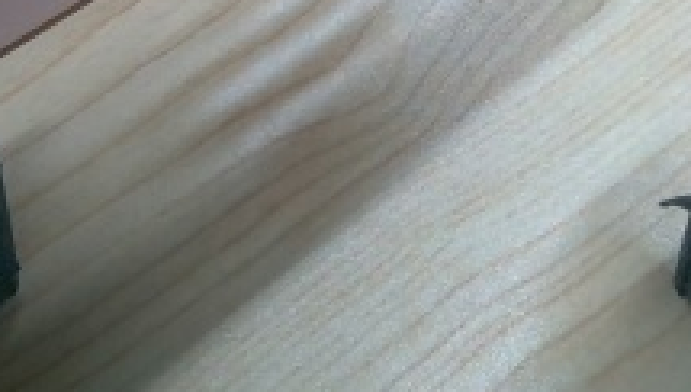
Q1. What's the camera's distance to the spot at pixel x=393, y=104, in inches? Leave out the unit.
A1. 4

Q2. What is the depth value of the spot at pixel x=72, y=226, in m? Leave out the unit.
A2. 0.10

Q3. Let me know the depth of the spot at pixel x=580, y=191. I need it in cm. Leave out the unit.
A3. 10

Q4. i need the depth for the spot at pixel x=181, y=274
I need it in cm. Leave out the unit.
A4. 9

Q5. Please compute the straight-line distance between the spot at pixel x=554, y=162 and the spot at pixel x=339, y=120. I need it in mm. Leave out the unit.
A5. 32

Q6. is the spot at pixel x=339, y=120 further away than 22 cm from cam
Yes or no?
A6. No

